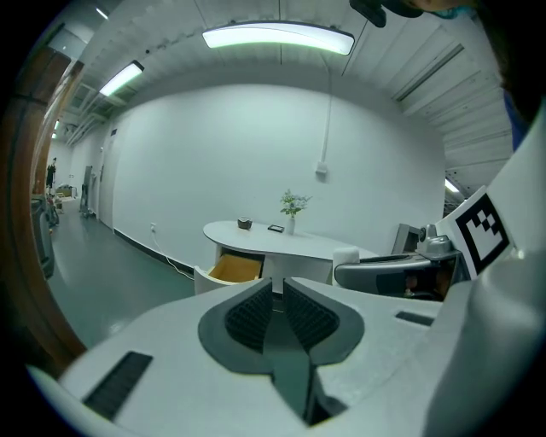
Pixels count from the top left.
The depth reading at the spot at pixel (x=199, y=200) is 117.3 cm.
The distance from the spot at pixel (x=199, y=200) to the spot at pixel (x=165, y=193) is 50.6 cm.
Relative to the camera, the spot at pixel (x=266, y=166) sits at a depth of 109.9 cm.
